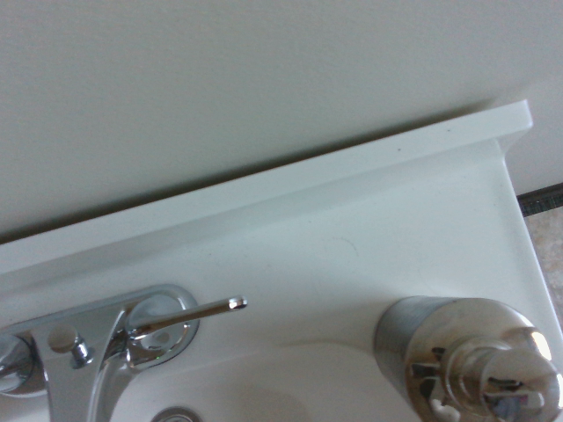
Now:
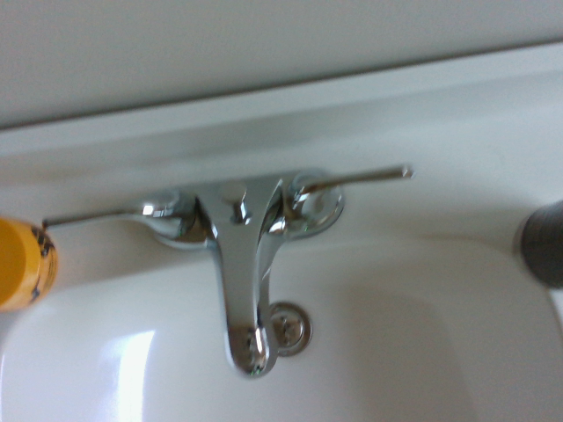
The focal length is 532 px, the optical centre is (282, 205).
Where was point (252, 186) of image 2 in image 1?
[93, 320]
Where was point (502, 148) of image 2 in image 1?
[352, 241]
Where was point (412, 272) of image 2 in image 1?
[276, 383]
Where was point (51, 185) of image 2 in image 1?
out of view
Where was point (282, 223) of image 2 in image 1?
[128, 357]
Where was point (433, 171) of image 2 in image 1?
[287, 273]
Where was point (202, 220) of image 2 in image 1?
[37, 370]
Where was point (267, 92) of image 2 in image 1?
[95, 222]
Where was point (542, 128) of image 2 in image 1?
[388, 218]
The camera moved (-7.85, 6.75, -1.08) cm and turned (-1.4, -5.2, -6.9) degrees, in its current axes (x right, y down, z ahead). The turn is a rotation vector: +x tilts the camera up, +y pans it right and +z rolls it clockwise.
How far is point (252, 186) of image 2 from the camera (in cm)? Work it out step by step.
In image 1: (93, 320)
Lens distortion: small
Without the rotation = (93, 320) rotated by (1.4, 5.2, 6.9) degrees = (135, 284)
Parallax in x = 135 - 252 = -117 px
Pixels from centre = 135 - 282 = -147 px
Depth = (focal length · move right - pixels from centre · move ahead) / parallax = (532 · (-7.85) - (-147) · (-1.08)) / (-117) = (-4176.2 - 158.76) / (-117) = -4334.96 / (-117) = 37.1 cm
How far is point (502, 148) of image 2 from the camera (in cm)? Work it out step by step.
In image 1: (352, 241)
Lens distortion: small
Without the rotation = (352, 241) rotated by (1.4, 5.2, 6.9) degrees = (397, 240)
Parallax in x = 397 - 502 = -105 px
Pixels from centre = 397 - 282 = 115 px
Depth = (focal length · move right - pixels from centre · move ahead) / parallax = (532 · (-7.85) - 115 · (-1.08)) / (-105) = (-4176.2 - (-124.2)) / (-105) = -4052 / (-105) = 38.6 cm
